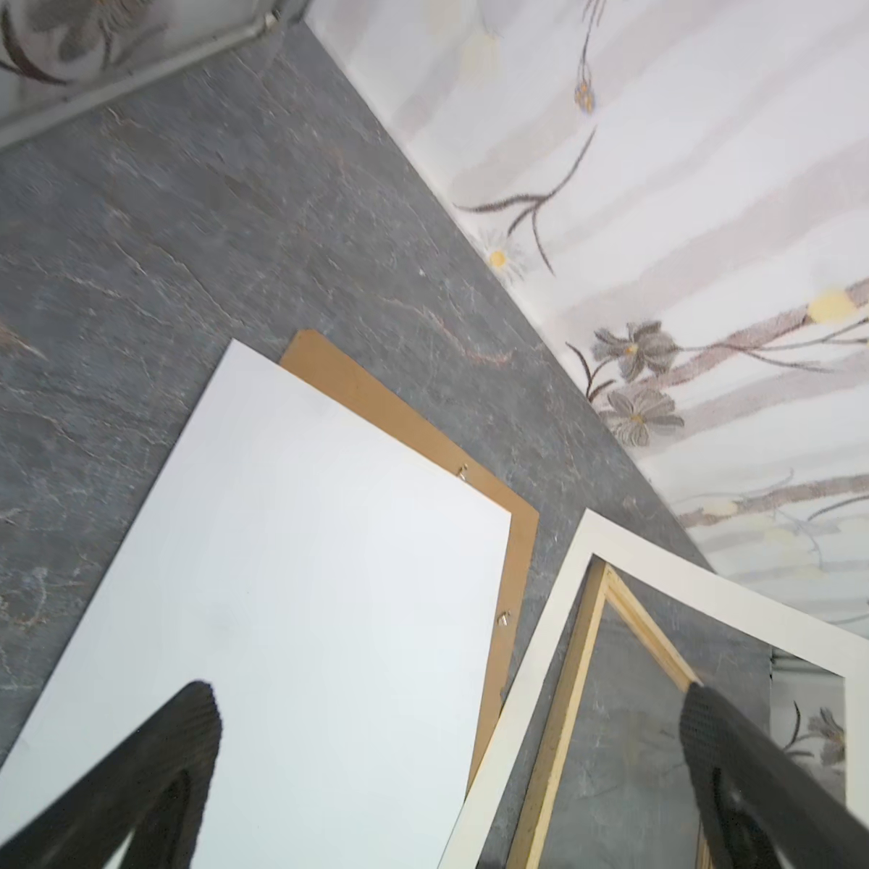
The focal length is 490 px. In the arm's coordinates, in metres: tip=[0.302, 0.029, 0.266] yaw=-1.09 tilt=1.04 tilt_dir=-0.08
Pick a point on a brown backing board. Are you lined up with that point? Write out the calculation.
Brown backing board: pixel (314, 360)
Going straight down, the gripper lands at: (142, 652)
Offset right in the image ≈ 0.082 m
Offset up in the image ≈ 0.196 m
Image right, in the arm's axes = (cos(yaw), sin(yaw)) = (cos(-1.09), sin(-1.09)) = (0.462, -0.887)
Image up, in the arm's axes = (-sin(yaw), cos(yaw)) = (0.887, 0.462)
Move = offset right · image right + offset up · image up = 0.082 · (0.462, -0.887) + 0.196 · (0.887, 0.462) = (0.212, 0.018) m
New position = tip + move = (0.302, 0.029) + (0.212, 0.018) = (0.514, 0.047) m
Length of the move = √(0.212² + 0.018²) = 0.213 m
Lined up (within 0.02 m)? 0.213 ≥ 0.02, so no
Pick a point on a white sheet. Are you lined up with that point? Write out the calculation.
White sheet: pixel (304, 574)
Going straight down, the gripper lands at: (142, 652)
Offset right in the image ≈ 0.090 m
Offset up in the image ≈ 0.043 m
Image right, in the arm's axes = (cos(yaw), sin(yaw)) = (cos(-1.09), sin(-1.09)) = (0.462, -0.887)
Image up, in the arm's axes = (-sin(yaw), cos(yaw)) = (0.887, 0.462)
Move = offset right · image right + offset up · image up = 0.090 · (0.462, -0.887) + 0.043 · (0.887, 0.462) = (0.080, -0.060) m
New position = tip + move = (0.302, 0.029) + (0.080, -0.060) = (0.382, -0.031) m
Length of the move = √(0.080² + (-0.060)²) = 0.100 m
Lined up (within 0.02 m)? 0.100 ≥ 0.02, so no
